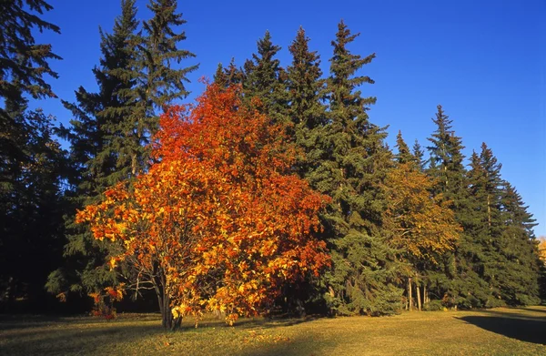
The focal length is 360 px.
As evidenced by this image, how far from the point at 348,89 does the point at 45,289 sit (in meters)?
25.0

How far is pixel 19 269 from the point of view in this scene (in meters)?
23.8

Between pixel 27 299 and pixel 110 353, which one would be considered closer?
pixel 110 353

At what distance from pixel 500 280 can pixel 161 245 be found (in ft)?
138

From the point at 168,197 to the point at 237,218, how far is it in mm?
2108

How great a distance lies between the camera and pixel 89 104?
2430 cm

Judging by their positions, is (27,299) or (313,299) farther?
(27,299)

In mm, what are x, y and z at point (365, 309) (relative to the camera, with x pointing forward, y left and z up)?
(22969, -5834, -8277)

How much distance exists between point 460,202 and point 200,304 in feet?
114

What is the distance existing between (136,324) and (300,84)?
17.8m

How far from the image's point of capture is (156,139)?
72.6 ft

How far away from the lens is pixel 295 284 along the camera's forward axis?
2209 centimetres

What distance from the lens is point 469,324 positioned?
18734mm

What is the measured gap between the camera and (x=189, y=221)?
425 inches

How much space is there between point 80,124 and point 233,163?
42.3 feet

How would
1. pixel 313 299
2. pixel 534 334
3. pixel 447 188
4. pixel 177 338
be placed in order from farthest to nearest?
pixel 447 188 > pixel 313 299 > pixel 534 334 > pixel 177 338

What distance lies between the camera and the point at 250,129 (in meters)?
20.1

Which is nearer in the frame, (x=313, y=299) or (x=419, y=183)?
(x=313, y=299)

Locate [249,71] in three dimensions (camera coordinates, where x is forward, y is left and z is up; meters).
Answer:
(30.88, 1.97, 9.04)

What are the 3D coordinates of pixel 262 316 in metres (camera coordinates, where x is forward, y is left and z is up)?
(23.09, 0.66, -8.78)

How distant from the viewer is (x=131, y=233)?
36.0 ft

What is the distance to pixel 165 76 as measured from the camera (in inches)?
926

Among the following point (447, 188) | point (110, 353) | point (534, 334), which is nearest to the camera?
point (110, 353)
